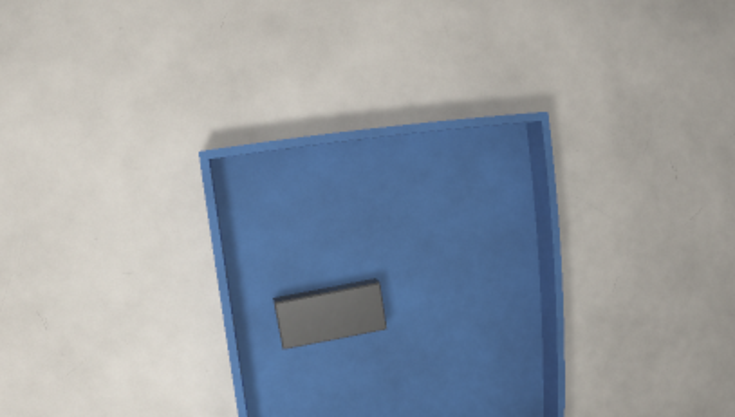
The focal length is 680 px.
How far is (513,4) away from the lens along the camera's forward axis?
429mm

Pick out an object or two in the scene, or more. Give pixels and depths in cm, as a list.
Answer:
- block [329,313]: 40.1 cm
- tray [441,291]: 42.9 cm

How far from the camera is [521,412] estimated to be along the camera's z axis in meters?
0.45

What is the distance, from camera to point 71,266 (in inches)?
15.31

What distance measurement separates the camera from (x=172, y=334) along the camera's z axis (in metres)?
0.40

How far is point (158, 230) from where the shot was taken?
39.8 cm

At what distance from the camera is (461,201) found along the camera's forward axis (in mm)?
428

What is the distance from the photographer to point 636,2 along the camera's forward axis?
446mm
